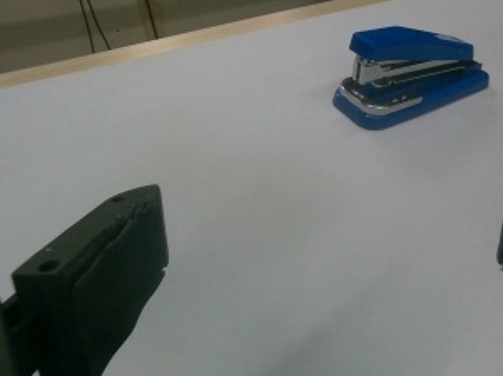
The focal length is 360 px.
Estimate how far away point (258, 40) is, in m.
0.394
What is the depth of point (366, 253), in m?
0.188
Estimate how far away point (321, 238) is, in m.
0.196
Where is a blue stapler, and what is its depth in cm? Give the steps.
Pixel: (416, 71)
Edges: (336, 94), (464, 43)
Size in the image = sqrt((464 - 336)^2 + (94 - 43)^2) = 138 px
True size ≈ 11.0 cm
Distance = focal length * true size / size in the image = 360 * 11.0 / 138 = 28.7 cm
